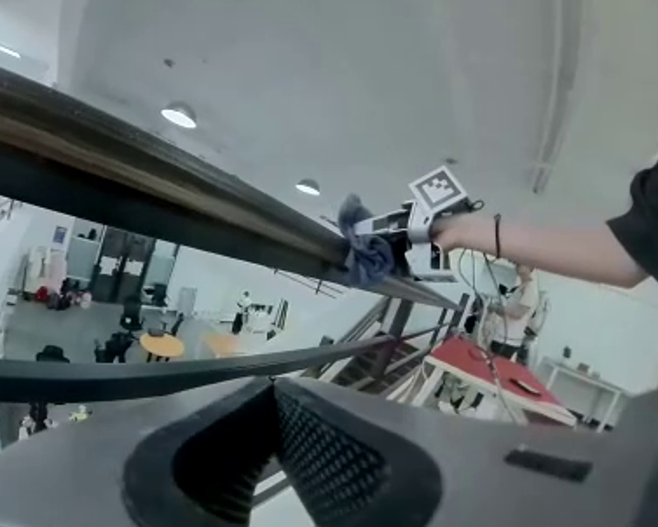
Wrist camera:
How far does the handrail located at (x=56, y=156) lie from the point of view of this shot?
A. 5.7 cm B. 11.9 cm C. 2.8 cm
B

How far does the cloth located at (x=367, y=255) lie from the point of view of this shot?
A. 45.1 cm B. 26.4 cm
A

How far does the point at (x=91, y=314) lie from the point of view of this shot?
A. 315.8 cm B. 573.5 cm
B

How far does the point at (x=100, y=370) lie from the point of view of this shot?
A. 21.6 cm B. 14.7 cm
A

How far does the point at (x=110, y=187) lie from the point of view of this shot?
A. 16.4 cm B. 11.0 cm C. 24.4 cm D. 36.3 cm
A

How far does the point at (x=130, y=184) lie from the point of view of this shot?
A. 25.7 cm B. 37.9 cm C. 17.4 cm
C

